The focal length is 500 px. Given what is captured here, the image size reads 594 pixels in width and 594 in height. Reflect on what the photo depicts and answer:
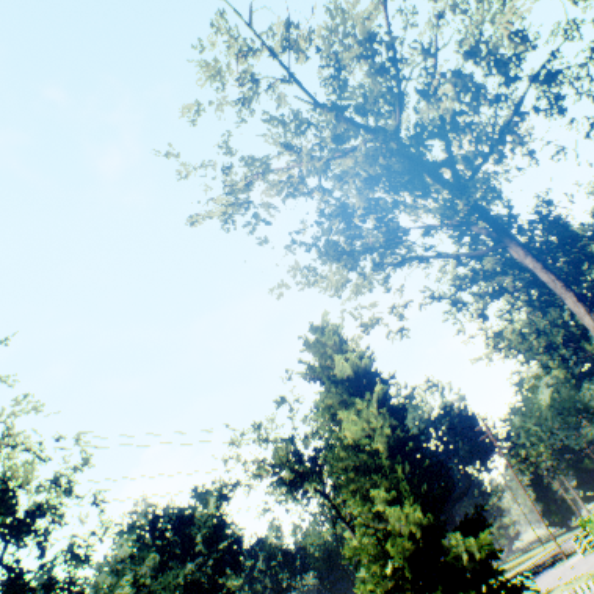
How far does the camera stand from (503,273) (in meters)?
20.9

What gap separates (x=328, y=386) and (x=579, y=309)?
1384 cm

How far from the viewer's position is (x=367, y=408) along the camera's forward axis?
26045mm

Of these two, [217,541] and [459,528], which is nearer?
[459,528]

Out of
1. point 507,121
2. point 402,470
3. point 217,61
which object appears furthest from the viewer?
point 402,470

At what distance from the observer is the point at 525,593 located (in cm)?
3039

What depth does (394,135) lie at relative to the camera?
16844mm

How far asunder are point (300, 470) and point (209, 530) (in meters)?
19.1

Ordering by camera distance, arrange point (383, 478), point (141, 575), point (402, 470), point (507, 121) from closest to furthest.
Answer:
point (507, 121) → point (383, 478) → point (402, 470) → point (141, 575)

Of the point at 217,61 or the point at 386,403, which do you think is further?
the point at 386,403

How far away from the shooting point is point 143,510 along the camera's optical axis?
228ft

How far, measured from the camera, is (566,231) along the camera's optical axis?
60.2 ft

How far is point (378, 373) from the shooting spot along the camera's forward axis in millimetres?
27347

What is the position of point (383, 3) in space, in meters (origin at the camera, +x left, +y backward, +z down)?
(-2.90, -15.35, -9.78)

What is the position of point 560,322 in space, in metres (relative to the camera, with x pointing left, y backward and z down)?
(-23.90, -45.19, 1.96)

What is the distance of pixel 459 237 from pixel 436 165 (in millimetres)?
7570

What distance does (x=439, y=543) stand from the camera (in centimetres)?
2423

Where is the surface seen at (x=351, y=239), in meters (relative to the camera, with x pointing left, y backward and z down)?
(-2.54, -22.36, -2.75)

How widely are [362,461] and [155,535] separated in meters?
52.5

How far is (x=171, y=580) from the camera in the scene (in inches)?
2329

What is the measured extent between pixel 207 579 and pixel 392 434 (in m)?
47.0

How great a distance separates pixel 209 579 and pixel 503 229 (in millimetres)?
57701

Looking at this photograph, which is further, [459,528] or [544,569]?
[544,569]
